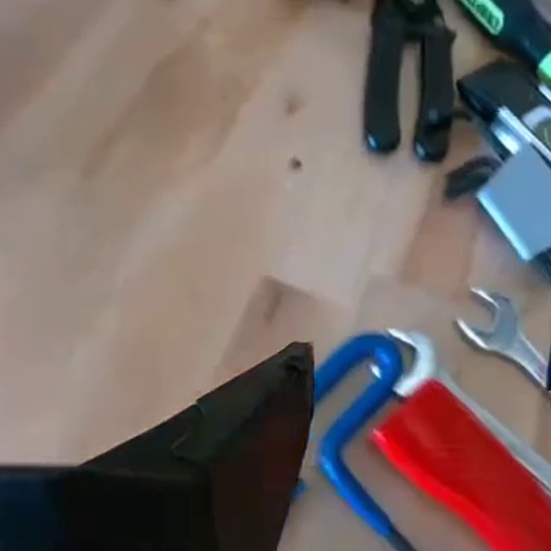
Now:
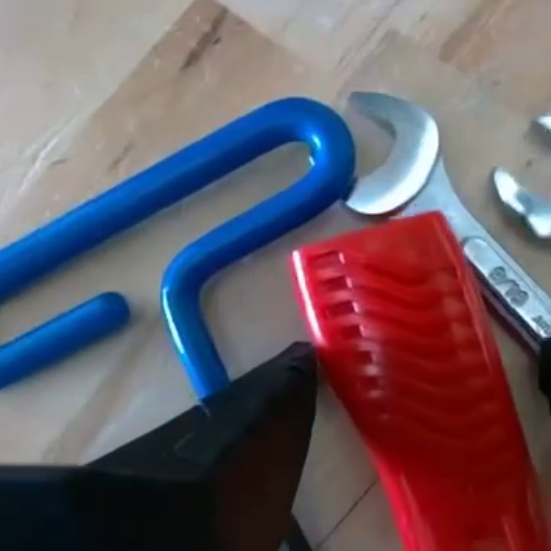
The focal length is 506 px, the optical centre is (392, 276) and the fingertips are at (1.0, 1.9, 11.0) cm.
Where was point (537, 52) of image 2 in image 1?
[446, 266]
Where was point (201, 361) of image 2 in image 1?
[352, 490]
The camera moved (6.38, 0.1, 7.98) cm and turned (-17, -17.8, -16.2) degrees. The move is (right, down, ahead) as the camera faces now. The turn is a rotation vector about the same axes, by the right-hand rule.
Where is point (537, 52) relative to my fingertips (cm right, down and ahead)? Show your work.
In image 1: (446, 266)
Lens distortion: small
Without the rotation = (446, 266) rotated by (17, 17.8, 16.2) degrees = (646, 146)
Disparity in x = 646 - 537 = 109 px
Pixels from centre = 646 - 392 = 254 px
Depth = (focal length * move right - pixels from centre * move ahead) / disparity = (506 * 6.38 - 254 * 7.98) / 109 = (3228.28 - 2026.92) / 109 = 1201.36 / 109 = 11.0 cm
Right of the camera = (x - centre x) * depth / focal length = (537 - 392) * 11.0 / 506 = 3.2 cm
Down from the camera = (y - centre y) * depth / focal length = (52 - 276) * 11.0 / 506 = -4.9 cm
From the fingertips = (right, down, depth) - fingertips = (3.2, -4.9, 11.0) - (1.0, 1.9, 11.0) = (2.2, -6.8, 0.0) cm
Between the fingers? no
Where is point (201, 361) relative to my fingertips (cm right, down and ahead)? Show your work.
In image 1: (352, 490)
Lens distortion: small
Without the rotation = (352, 490) rotated by (17, 17.8, 16.2) degrees = (473, 334)
Disparity in x = 473 - 201 = 272 px
Pixels from centre = 473 - 392 = 81 px
Depth = (focal length * move right - pixels from centre * move ahead) / disparity = (506 * 6.38 - 81 * 7.98) / 272 = (3228.28 - 646.38) / 272 = 2581.9 / 272 = 9.5 cm
Right of the camera = (x - centre x) * depth / focal length = (201 - 392) * 9.5 / 506 = -3.6 cm
Down from the camera = (y - centre y) * depth / focal length = (361 - 276) * 9.5 / 506 = 1.6 cm
From the fingertips = (right, down, depth) - fingertips = (-3.6, 1.6, 9.5) - (1.0, 1.9, 11.0) = (-4.6, -0.3, -1.5) cm
Between the fingers? maybe
